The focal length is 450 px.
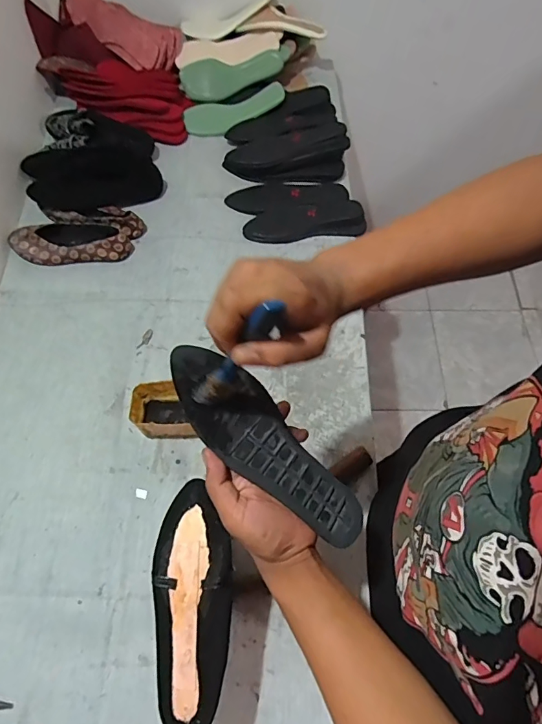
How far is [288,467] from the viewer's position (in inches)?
16.62

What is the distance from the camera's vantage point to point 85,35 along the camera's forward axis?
106.7 cm

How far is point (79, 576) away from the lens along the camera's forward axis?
645mm

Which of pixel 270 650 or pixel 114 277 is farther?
pixel 114 277

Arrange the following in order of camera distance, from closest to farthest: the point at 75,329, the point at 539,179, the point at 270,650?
the point at 539,179 < the point at 270,650 < the point at 75,329

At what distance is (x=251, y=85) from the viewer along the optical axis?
108.4cm

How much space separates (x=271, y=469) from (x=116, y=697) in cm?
42.4

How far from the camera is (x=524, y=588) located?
265 mm

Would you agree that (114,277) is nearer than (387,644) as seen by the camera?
No

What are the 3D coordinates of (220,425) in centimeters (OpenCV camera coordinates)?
(-4.7, 5.8, 41.3)

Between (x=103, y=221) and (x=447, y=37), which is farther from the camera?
(x=447, y=37)

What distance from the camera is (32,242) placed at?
87.2 centimetres

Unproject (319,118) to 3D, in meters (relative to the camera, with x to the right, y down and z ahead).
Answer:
(0.114, -0.575, 1.062)

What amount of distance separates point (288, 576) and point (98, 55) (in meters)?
1.22

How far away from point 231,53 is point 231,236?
524 mm

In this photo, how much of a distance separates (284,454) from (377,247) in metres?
0.20

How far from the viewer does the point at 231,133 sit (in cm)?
106.3

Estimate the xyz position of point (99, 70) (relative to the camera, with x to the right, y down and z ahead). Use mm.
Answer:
(-394, -671, 1036)

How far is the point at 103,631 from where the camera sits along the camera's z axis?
2.027 ft

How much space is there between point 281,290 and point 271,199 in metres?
0.70

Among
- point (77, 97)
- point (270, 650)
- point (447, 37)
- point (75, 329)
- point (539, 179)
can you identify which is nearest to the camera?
point (539, 179)

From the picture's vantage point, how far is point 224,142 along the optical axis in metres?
1.03

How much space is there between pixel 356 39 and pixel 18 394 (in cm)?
138.5
